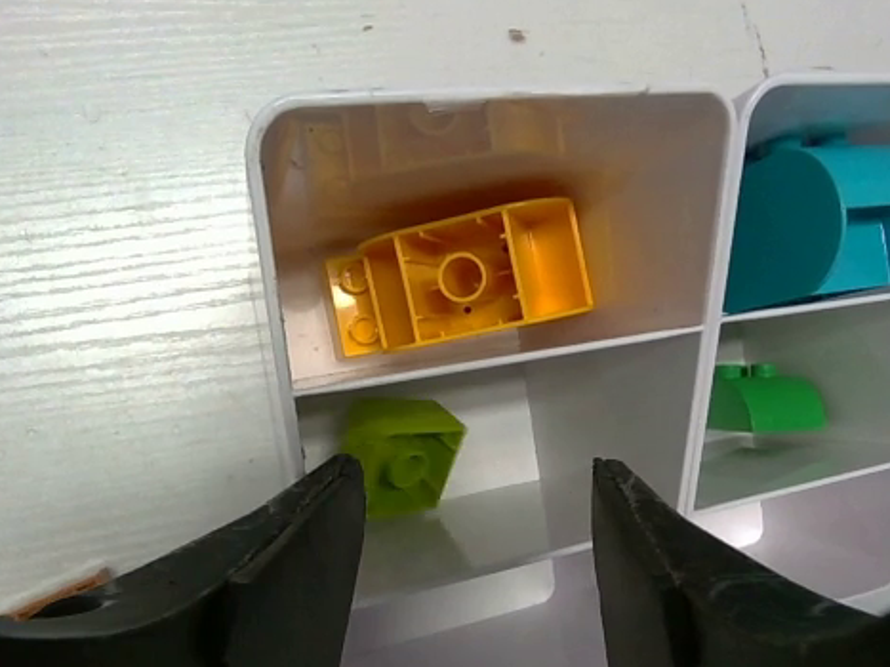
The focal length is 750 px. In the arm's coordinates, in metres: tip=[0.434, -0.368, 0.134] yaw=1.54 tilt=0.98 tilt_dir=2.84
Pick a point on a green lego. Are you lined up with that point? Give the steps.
Green lego: at (404, 441)
Where the gripper would land if lowered vertically: (385, 458)
Error right in the image ~ 0.006 m
Error up in the image ~ 0.005 m
Image right, in the arm's axes = (cos(yaw), sin(yaw)) = (cos(1.54), sin(1.54)) = (0.031, 1.000)
Image up, in the arm's axes = (-sin(yaw), cos(yaw)) = (-1.000, 0.031)
Move = error right * image right + error up * image up = 0.006 * (0.031, 1.000) + 0.005 * (-1.000, 0.031) = (-0.005, 0.006) m
New position = tip + move = (0.434, -0.368) + (-0.005, 0.006) = (0.429, -0.362) m
Distance to move = sqrt((-0.005)**2 + 0.006**2) = 0.008 m
Lined up (within 0.02 m)? 0.008 < 0.02, so yes
